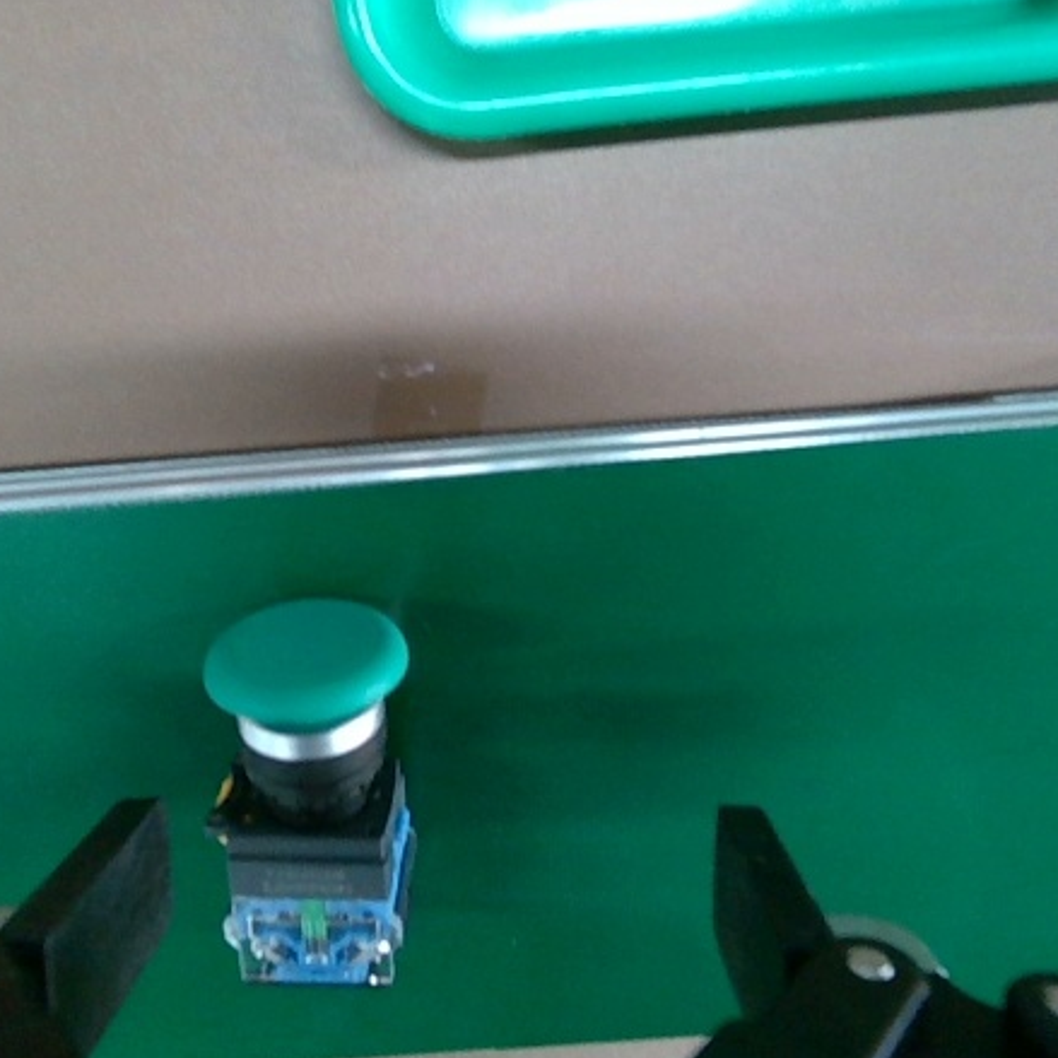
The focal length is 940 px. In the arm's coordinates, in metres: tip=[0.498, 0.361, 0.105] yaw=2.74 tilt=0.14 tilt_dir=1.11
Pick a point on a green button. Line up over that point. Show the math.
Green button: at (307, 789)
Where the gripper would land: (462, 717)
Error right in the image ≈ -0.027 m
Error up in the image ≈ 0.004 m
Image right, in the arm's axes = (cos(yaw), sin(yaw)) = (cos(2.74), sin(2.74)) = (-0.920, 0.391)
Image up, in the arm's axes = (-sin(yaw), cos(yaw)) = (-0.391, -0.920)
Move = error right × image right + error up × image up = -0.027 × (-0.920, 0.391) + 0.004 × (-0.391, -0.920) = (0.023, -0.014) m
New position = tip + move = (0.498, 0.361) + (0.023, -0.014) = (0.521, 0.347) m
Distance to move = √(0.023² + (-0.014)²) = 0.027 m
Lined up before moving (within 0.02 m)? 0.027 ≥ 0.02, so no
